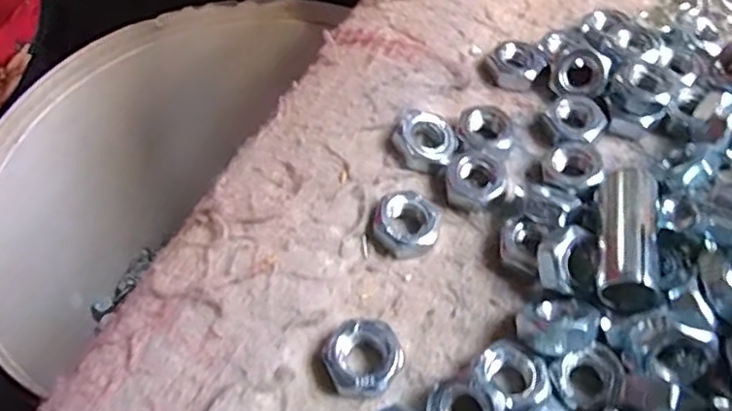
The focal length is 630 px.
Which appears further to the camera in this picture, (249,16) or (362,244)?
(249,16)

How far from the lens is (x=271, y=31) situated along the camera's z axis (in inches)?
18.92

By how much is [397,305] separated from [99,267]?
0.396 meters

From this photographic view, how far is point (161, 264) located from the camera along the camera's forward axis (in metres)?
0.158

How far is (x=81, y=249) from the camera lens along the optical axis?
473 millimetres

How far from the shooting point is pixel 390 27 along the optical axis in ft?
0.681

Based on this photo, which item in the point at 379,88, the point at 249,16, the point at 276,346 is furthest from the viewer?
the point at 249,16

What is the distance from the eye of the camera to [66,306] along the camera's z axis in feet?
1.521

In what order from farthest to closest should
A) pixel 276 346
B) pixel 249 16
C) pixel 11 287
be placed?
1. pixel 249 16
2. pixel 11 287
3. pixel 276 346

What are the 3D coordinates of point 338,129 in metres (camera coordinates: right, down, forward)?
(-0.007, -0.022, 0.181)

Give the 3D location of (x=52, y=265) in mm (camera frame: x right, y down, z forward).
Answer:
(-216, 42, 451)

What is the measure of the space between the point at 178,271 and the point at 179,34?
1.142 feet

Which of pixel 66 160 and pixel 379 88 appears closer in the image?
pixel 379 88

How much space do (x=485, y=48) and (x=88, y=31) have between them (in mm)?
322

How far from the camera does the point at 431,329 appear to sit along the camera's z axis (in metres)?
0.151

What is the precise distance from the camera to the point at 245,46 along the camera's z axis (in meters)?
0.485

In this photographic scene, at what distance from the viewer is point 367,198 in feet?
0.550

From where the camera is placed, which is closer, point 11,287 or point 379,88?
point 379,88

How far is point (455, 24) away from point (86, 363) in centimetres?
14.7

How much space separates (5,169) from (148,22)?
0.133 metres

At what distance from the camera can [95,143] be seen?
18.32 inches

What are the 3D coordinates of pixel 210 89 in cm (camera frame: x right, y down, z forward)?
(-11.9, -8.9, 49.9)
